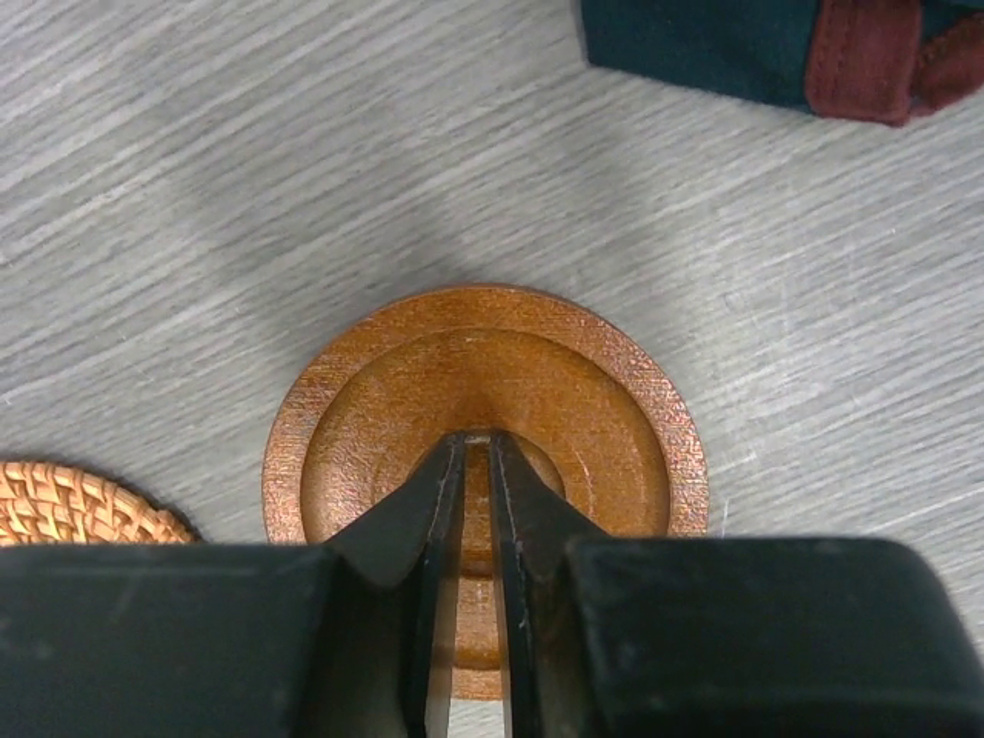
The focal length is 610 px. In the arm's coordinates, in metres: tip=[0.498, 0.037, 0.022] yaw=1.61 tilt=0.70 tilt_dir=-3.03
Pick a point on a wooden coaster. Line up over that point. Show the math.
Wooden coaster: pixel (477, 360)
Where the gripper would land: (474, 448)
Error right in the picture: about 0.001 m
Error up in the picture: about 0.023 m
Picture right, in the arm's axes = (cos(yaw), sin(yaw)) = (cos(1.61), sin(1.61)) = (-0.039, 0.999)
Picture up, in the arm's axes = (-sin(yaw), cos(yaw)) = (-0.999, -0.039)
Move = error right * picture right + error up * picture up = 0.001 * (-0.039, 0.999) + 0.023 * (-0.999, -0.039) = (-0.023, 0.000) m
Target = tip + move = (0.498, 0.037) + (-0.023, 0.000) = (0.475, 0.037) m
Length of the move = sqrt((-0.023)^2 + 0.000^2) = 0.023 m
Lined up already (within 0.02 m)? 0.023 >= 0.02, so no
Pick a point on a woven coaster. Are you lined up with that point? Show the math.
Woven coaster: pixel (53, 503)
Where the gripper would land: (474, 448)
Error right in the picture: about -0.114 m
Error up in the picture: about -0.018 m
Picture right, in the arm's axes = (cos(yaw), sin(yaw)) = (cos(1.61), sin(1.61)) = (-0.039, 0.999)
Picture up, in the arm's axes = (-sin(yaw), cos(yaw)) = (-0.999, -0.039)
Move = error right * picture right + error up * picture up = -0.114 * (-0.039, 0.999) + (-0.018) * (-0.999, -0.039) = (0.022, -0.113) m
Target = tip + move = (0.498, 0.037) + (0.022, -0.113) = (0.520, -0.076) m
Length of the move = sqrt(0.022^2 + (-0.113)^2) = 0.115 m
Lined up (within 0.02 m)? 0.115 >= 0.02, so no
